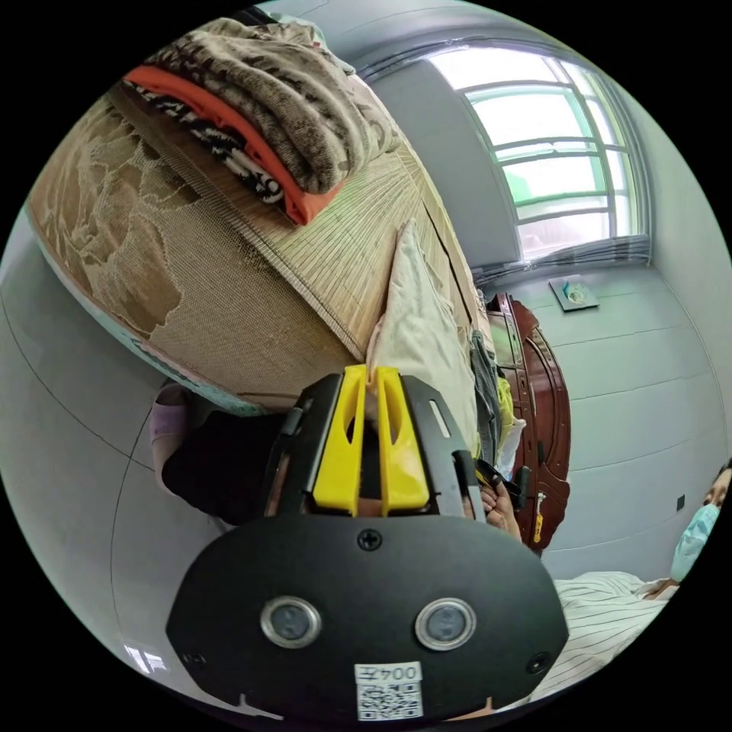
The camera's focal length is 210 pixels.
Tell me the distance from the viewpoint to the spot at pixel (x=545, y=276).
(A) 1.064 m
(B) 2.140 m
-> (B) 2.140 m
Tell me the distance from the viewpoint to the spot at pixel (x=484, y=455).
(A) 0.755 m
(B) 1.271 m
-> (A) 0.755 m
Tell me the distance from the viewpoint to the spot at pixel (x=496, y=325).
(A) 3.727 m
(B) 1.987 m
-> (B) 1.987 m
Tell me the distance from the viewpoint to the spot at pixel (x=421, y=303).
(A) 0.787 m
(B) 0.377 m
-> (B) 0.377 m
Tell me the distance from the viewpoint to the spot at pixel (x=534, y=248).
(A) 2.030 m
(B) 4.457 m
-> (A) 2.030 m
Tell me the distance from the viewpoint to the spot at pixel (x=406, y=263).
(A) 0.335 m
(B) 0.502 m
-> (A) 0.335 m
